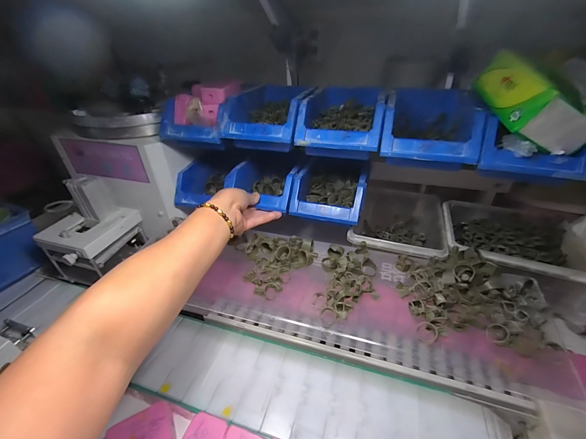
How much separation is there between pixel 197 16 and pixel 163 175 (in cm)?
41.3

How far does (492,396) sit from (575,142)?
340 millimetres

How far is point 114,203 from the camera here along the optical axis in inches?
21.81

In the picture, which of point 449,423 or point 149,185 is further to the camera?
point 149,185

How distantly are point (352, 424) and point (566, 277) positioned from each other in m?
0.37

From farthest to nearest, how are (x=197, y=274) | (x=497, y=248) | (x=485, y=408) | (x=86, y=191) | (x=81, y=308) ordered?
1. (x=86, y=191)
2. (x=497, y=248)
3. (x=485, y=408)
4. (x=197, y=274)
5. (x=81, y=308)

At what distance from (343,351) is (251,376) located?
0.14 meters

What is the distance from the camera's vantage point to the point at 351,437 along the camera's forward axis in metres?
0.33

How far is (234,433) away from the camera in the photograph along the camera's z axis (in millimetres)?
318

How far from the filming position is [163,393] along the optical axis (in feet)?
1.23

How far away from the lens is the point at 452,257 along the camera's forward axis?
1.412 ft

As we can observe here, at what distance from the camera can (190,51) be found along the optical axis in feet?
2.28

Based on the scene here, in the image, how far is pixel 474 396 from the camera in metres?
0.37

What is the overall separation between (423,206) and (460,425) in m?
0.38

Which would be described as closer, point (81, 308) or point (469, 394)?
point (81, 308)

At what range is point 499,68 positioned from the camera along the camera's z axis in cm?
36.2

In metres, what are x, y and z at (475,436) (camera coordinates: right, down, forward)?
(0.221, 0.263, 0.330)

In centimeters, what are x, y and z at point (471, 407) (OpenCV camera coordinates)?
(23.3, 24.5, 35.6)

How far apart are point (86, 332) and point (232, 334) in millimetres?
271

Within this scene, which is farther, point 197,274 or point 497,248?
point 497,248

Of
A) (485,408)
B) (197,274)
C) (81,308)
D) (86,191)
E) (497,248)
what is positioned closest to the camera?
(81,308)

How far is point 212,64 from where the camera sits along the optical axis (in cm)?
75.3

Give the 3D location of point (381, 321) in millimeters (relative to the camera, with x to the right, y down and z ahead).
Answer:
(145, 167, 446)
